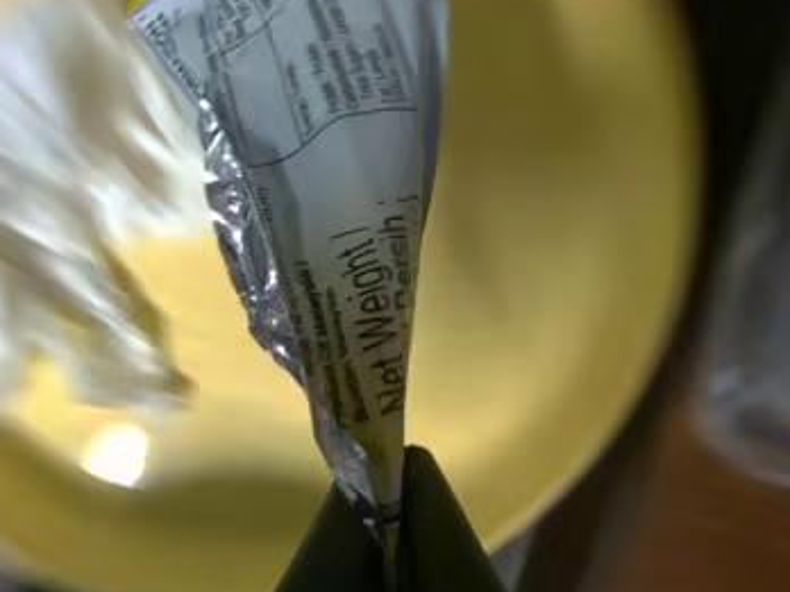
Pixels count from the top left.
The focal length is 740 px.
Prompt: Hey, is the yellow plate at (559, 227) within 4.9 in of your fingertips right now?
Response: yes

